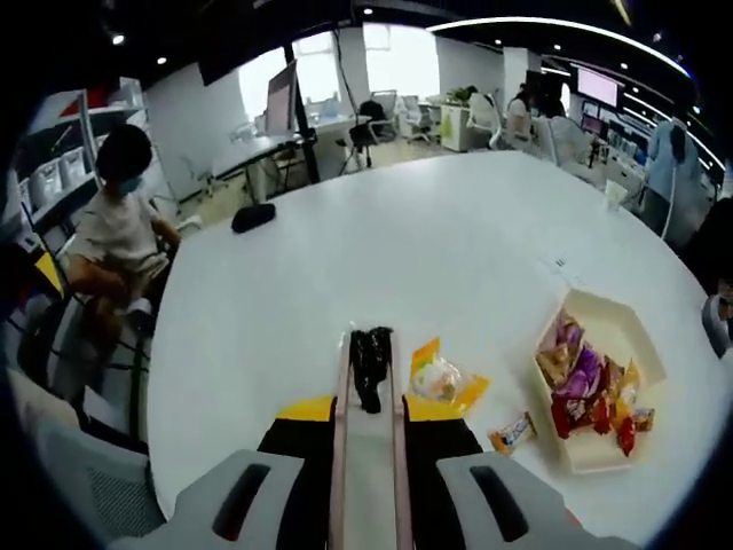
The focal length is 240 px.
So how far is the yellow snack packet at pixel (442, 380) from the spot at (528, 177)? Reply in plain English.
The yellow snack packet at pixel (442, 380) and the spot at (528, 177) sit about 636mm from each other.
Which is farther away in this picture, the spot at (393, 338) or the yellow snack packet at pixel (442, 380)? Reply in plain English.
Checking the spot at (393, 338) against the yellow snack packet at pixel (442, 380), the farther from the camera turns out to be the yellow snack packet at pixel (442, 380).
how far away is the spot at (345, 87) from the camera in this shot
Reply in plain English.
The image puts the spot at (345, 87) at a depth of 3377mm.
